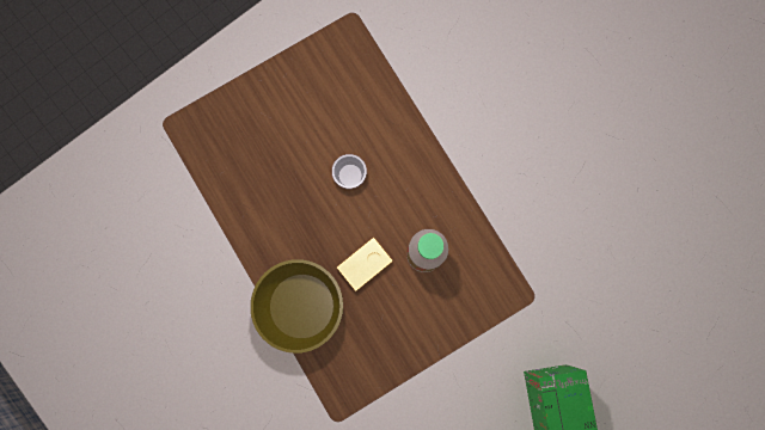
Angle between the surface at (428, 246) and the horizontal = 0 degrees
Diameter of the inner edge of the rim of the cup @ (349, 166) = 4cm
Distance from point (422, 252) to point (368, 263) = 13cm
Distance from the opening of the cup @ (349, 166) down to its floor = 3cm
